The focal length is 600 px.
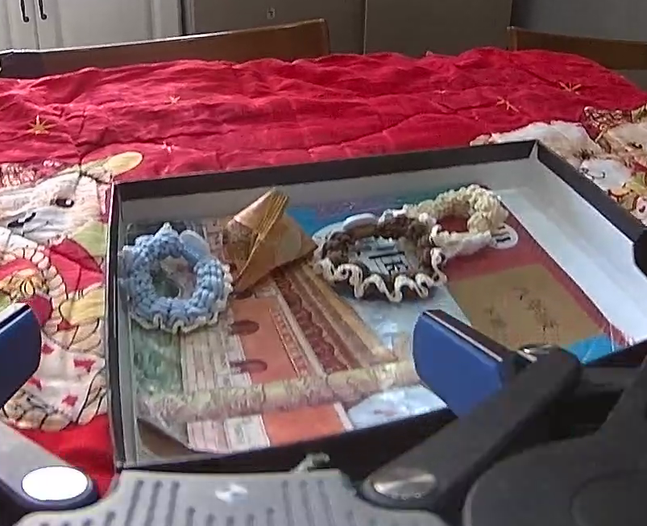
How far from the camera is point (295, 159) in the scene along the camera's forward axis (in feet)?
1.579

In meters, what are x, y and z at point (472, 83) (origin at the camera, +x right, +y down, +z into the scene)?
(0.172, -0.195, 0.640)

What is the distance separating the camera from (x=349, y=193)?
41.1 cm

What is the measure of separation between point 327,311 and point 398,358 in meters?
0.049

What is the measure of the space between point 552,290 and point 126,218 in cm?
27.1

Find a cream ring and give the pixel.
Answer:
[470, 211]

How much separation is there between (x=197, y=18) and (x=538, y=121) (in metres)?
1.057

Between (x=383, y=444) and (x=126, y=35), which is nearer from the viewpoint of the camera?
(x=383, y=444)

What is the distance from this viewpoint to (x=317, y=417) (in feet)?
0.877

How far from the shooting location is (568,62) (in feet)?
2.370

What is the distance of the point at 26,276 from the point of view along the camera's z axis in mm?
329

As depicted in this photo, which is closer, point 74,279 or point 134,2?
point 74,279

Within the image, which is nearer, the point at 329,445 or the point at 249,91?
the point at 329,445

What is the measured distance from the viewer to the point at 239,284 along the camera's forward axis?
13.04 inches

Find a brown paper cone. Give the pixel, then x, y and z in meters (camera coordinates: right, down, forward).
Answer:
[268, 243], at (-0.030, -0.011, 0.328)

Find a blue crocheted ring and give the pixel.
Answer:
(173, 277)

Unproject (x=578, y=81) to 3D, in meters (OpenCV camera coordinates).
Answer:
(0.321, -0.208, 0.668)

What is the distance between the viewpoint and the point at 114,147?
19.08 inches

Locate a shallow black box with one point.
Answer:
(595, 211)

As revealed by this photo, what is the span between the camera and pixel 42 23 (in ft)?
5.102

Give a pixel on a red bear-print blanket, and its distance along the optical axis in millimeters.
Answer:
[280,114], 544 millimeters

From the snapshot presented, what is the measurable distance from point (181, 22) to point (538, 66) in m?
1.304
